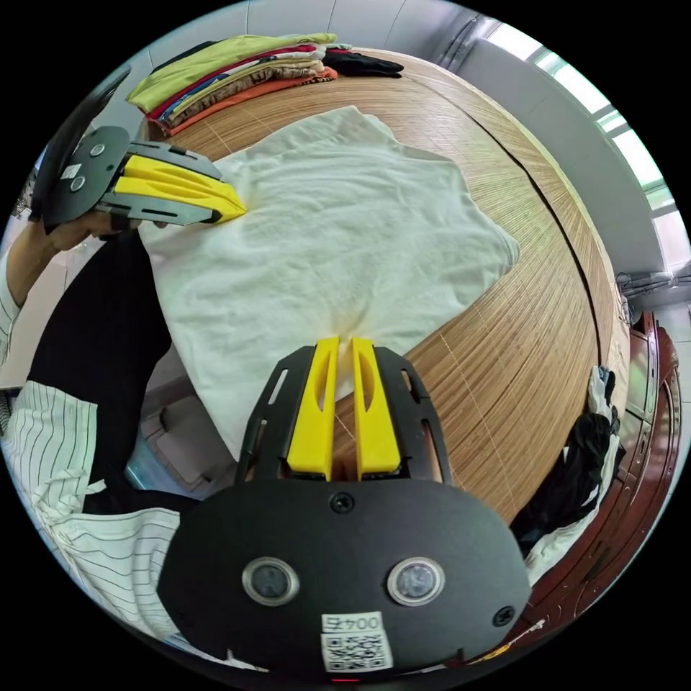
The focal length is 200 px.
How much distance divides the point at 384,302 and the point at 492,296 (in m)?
0.170

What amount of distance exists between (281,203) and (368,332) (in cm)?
15.0

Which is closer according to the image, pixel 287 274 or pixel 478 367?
pixel 287 274

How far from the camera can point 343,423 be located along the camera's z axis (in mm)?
184

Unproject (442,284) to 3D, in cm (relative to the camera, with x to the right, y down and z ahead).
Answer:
(9.8, -6.8, 18.8)

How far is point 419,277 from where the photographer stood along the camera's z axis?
18.2 centimetres

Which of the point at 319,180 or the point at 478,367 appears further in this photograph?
the point at 478,367

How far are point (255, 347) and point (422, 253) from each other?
18.1cm

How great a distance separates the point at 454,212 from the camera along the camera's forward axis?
0.190 meters

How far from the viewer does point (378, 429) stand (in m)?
0.070

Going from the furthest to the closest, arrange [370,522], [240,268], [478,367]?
[478,367], [240,268], [370,522]

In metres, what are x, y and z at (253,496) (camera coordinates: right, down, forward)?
(-0.027, 0.041, 0.044)

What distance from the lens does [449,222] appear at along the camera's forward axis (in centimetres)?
18.8

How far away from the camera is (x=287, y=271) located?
16.0 centimetres

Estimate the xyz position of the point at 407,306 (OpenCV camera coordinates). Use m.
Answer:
(0.057, -0.042, 0.181)

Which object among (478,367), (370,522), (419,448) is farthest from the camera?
(478,367)

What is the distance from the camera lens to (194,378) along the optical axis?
5.65 inches

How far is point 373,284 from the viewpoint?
6.85 inches

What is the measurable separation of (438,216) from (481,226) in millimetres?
69

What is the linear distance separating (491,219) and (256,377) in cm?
39.6

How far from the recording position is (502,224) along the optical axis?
0.777ft

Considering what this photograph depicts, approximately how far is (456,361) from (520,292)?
18.0 centimetres

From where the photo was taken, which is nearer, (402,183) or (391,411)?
(391,411)
